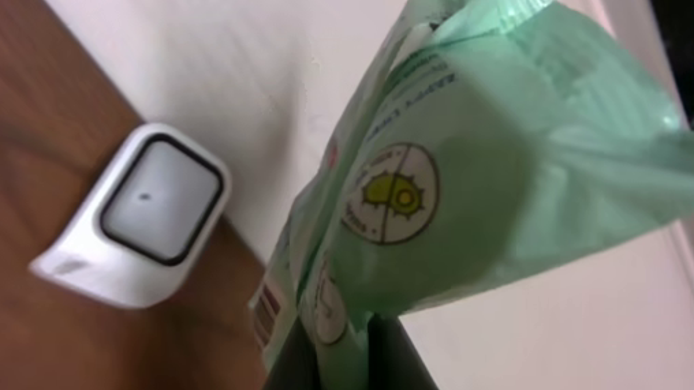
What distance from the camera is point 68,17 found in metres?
0.36

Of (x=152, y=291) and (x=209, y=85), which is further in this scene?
(x=209, y=85)

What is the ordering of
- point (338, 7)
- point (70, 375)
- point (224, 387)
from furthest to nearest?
point (224, 387) > point (70, 375) > point (338, 7)

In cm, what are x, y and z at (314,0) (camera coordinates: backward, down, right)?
(-28.9, -12.9, -2.1)

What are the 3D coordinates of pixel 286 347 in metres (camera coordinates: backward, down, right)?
(-0.077, 0.026, -0.011)

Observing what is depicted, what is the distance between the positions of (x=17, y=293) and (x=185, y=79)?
20.0cm

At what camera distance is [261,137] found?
1.229ft

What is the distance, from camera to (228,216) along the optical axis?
0.45 meters

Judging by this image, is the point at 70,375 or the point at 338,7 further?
the point at 70,375

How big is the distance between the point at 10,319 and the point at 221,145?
0.659 feet

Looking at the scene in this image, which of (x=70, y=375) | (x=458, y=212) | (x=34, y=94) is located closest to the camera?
(x=458, y=212)

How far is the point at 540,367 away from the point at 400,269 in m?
0.44

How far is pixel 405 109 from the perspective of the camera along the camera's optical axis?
0.09 metres

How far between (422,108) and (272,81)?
27.1 cm

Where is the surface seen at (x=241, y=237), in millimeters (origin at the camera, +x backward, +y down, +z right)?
(-460, 44, -110)

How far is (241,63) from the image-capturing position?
33.6 cm

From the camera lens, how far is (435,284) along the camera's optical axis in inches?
3.11

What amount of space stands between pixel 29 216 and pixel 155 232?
0.312 ft

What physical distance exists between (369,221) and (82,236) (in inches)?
10.60

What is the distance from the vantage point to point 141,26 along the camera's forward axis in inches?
13.67

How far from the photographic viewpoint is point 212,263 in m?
0.43

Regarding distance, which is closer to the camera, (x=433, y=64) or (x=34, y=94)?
(x=433, y=64)

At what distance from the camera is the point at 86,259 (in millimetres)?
290
